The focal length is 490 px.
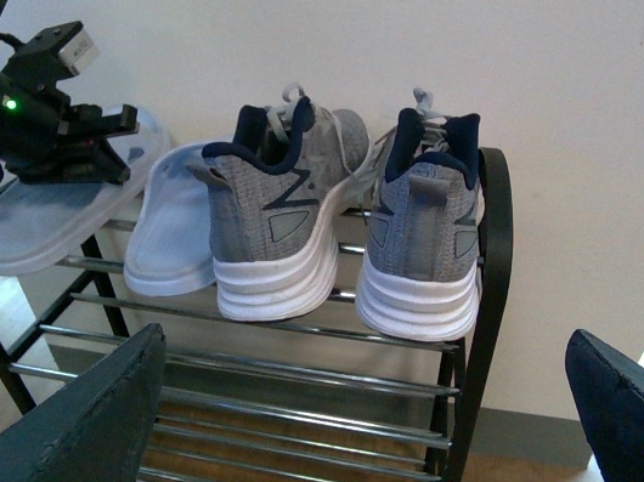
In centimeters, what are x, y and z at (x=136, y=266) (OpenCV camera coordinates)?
(-15.4, 2.1, 40.3)

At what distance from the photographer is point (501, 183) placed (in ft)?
1.123

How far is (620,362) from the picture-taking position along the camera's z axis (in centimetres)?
8.4

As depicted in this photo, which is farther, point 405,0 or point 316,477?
point 316,477

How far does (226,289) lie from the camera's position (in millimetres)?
344

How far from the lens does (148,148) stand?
1.644 ft

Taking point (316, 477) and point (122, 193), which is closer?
point (122, 193)

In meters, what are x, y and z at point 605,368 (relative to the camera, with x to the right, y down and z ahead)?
(0.050, 0.023, 0.085)

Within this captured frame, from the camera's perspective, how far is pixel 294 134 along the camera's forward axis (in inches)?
13.60

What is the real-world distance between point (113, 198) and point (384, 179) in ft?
0.813

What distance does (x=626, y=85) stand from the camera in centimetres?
45.7

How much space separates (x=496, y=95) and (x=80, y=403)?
49.6 centimetres

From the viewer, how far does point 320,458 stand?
31.38 inches

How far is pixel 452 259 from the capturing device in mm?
301

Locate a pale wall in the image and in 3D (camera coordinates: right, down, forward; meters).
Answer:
(485, 21), at (0.157, -0.211, 0.456)

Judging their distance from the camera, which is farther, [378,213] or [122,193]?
[122,193]

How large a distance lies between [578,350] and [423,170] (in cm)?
20.9

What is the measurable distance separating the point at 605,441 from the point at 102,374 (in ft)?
0.289
